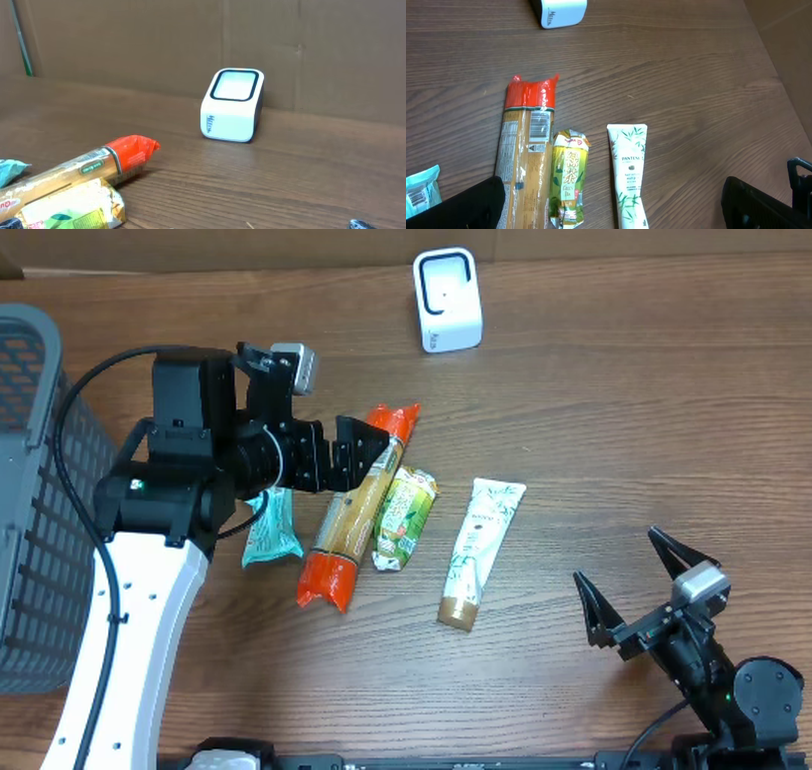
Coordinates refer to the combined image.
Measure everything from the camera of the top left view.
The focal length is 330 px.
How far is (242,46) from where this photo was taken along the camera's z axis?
650 millimetres

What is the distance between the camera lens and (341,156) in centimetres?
48.6

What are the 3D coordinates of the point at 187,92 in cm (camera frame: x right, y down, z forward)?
(-3.6, -5.1, 75.7)

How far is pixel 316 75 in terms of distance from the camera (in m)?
0.60

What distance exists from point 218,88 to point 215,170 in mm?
157

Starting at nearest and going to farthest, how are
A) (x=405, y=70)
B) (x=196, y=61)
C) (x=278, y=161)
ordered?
1. (x=278, y=161)
2. (x=405, y=70)
3. (x=196, y=61)

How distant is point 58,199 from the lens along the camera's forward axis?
1.138 feet

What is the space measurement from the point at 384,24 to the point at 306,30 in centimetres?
11.7

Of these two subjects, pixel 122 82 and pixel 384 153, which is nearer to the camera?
pixel 384 153

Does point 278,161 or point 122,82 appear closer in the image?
point 278,161

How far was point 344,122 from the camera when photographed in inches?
23.11

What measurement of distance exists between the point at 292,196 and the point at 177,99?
39.2cm

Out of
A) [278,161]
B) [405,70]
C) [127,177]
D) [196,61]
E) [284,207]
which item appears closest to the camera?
[284,207]

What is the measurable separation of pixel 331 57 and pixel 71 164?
1.497ft

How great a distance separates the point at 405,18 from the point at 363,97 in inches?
5.44

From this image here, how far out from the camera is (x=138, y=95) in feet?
2.56

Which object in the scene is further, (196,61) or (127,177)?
(196,61)

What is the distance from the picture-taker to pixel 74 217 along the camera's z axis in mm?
337

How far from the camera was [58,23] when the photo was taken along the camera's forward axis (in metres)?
0.90

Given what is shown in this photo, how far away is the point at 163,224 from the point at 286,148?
0.24m

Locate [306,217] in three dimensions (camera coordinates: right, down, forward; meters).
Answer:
(0.116, 0.116, 0.373)

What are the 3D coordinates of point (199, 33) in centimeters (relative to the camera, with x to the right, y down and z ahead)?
(-0.7, -16.8, 68.5)

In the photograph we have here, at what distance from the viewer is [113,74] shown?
2.812ft
